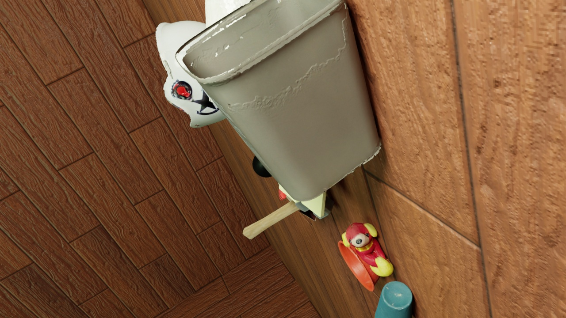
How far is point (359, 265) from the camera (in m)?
0.90
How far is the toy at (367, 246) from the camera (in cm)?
81.7
